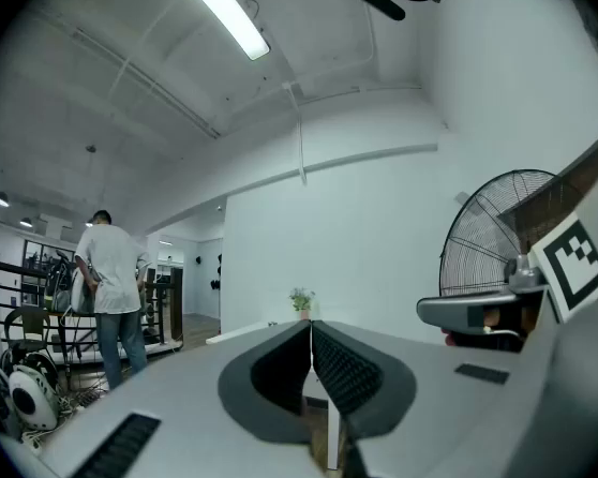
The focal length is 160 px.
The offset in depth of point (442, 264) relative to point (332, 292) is -0.63 m.
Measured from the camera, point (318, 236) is 1.32 m away.
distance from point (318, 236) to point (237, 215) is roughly 0.99 m
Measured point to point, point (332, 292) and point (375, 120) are 1.63 m apart.
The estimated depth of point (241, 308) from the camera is 1.48 m.
